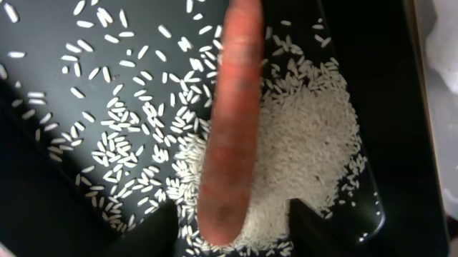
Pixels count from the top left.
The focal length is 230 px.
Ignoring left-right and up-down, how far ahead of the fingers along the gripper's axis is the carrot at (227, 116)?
0.035 m
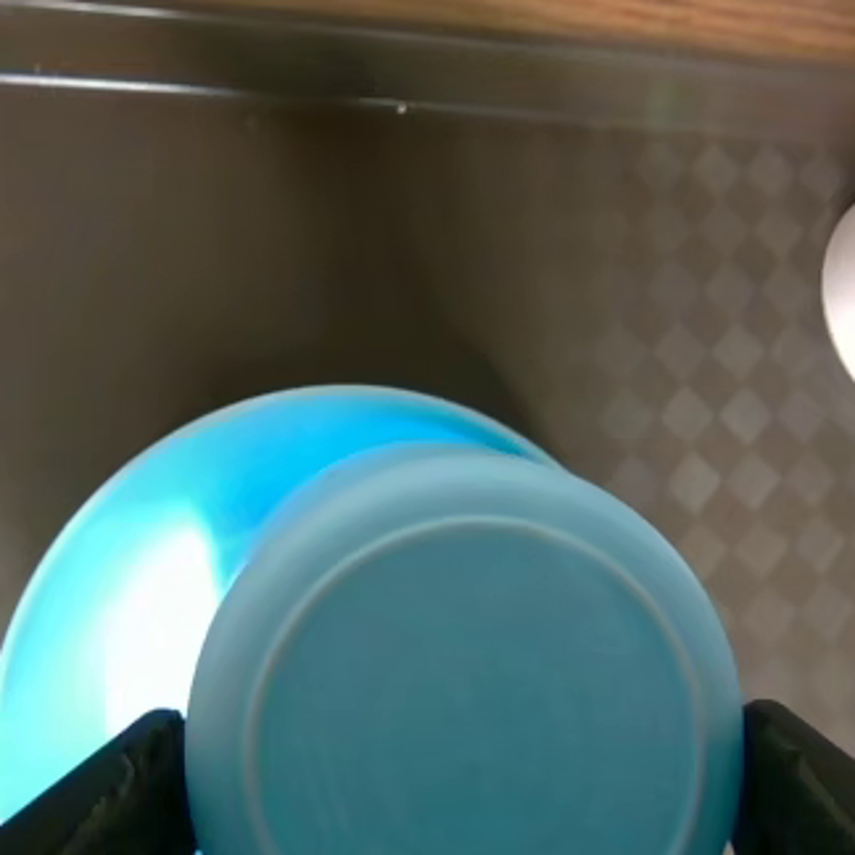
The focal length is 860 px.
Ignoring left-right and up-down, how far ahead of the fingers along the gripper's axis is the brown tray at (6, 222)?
0.125 m
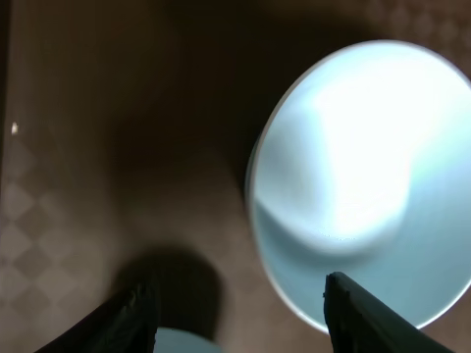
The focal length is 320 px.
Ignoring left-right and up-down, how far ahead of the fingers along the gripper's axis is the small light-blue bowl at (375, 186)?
0.087 m
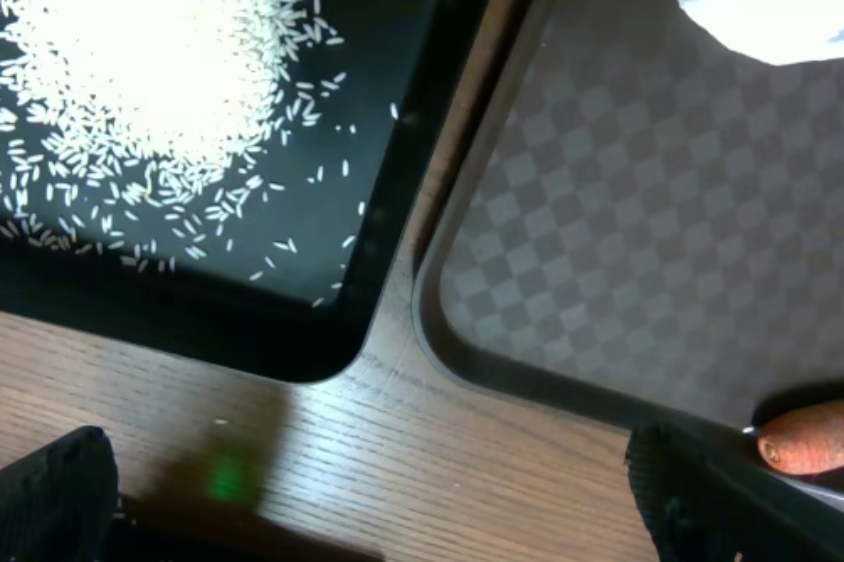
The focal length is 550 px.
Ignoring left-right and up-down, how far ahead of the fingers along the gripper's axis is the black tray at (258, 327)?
0.128 m
